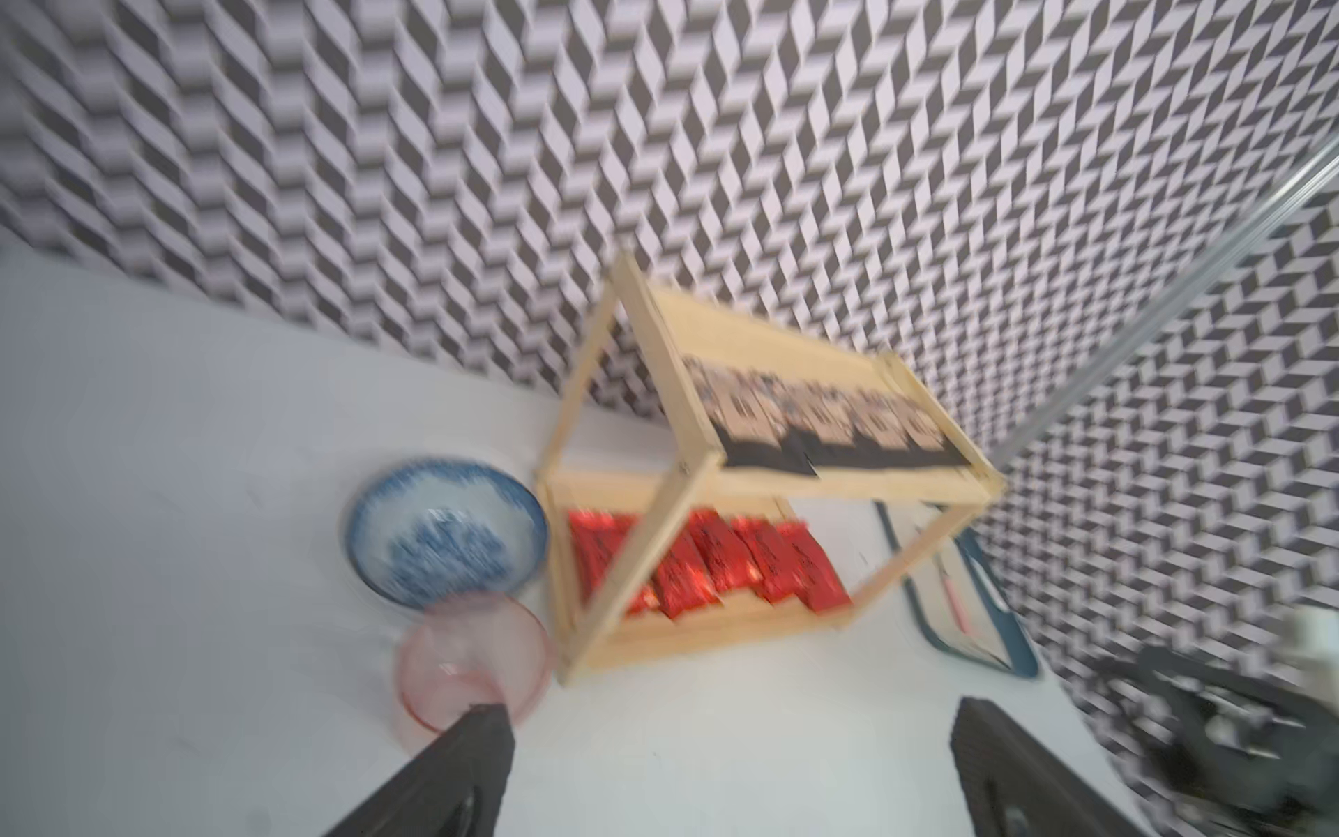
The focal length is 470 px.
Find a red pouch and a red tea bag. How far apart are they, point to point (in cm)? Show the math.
Red pouch: pixel (825, 594), depth ≈ 48.8 cm
Red tea bag: pixel (774, 553), depth ≈ 48.4 cm
Difference in the image plane ≈ 6.6 cm
Depth difference = 48.8 − 48.4 = 0.4 cm
Total distance = √(difference in the image plane² + depth difference²) = √(6.6² + 0.4²) = 6.6 cm
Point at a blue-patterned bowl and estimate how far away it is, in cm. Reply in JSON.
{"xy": [448, 530], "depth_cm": 35.4}
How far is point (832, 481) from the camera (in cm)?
27.3
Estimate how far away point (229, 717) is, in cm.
24.8
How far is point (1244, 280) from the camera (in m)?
0.645
